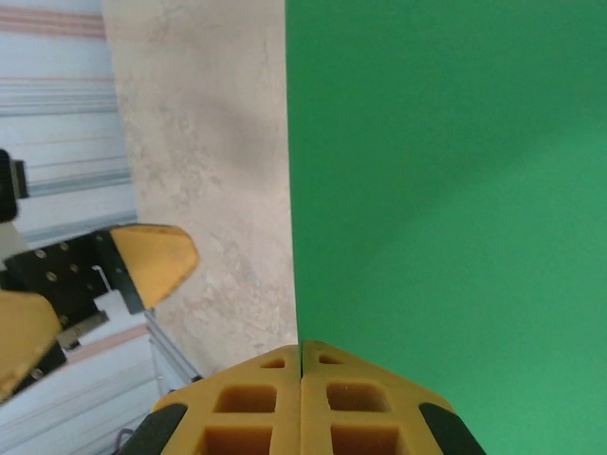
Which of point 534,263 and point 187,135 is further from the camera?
point 187,135

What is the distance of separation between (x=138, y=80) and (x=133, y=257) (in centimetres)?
30.2

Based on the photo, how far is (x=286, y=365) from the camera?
79mm

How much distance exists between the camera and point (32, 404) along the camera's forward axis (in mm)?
618

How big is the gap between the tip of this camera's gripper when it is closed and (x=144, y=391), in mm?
788

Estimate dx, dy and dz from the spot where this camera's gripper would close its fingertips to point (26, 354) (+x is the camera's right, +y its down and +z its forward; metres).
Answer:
(-0.099, 0.013, 0.039)

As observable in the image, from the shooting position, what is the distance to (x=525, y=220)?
0.475 ft

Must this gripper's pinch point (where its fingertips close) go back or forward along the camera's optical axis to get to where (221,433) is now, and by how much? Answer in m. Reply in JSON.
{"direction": "back", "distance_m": 0.034}

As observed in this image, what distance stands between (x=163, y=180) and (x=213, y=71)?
0.196m

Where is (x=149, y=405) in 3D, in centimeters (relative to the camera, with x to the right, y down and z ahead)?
(-31.3, 37.2, 76.5)

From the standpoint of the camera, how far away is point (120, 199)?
1.989 feet

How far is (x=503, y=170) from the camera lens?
0.469 feet

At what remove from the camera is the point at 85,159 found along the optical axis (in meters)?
0.560

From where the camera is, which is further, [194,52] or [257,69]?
[194,52]

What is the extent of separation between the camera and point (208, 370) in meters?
0.514

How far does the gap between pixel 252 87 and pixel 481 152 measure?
192 mm

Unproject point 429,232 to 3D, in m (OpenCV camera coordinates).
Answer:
(0.051, 0.003, 0.150)

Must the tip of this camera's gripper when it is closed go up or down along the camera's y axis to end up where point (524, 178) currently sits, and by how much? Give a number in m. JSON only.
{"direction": "up", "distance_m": 0.052}

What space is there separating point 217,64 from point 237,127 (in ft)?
0.183

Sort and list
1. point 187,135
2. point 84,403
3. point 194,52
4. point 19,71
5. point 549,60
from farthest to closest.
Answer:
point 84,403, point 19,71, point 187,135, point 194,52, point 549,60

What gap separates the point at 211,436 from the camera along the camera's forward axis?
0.196 ft

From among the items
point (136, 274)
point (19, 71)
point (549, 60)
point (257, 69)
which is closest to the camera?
point (549, 60)

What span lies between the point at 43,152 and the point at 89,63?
0.467 feet

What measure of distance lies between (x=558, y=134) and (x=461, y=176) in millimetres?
36

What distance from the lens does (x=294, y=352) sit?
8.5 cm

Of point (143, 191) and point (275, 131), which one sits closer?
point (275, 131)

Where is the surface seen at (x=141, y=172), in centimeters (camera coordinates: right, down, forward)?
(-22.7, -7.4, 52.9)
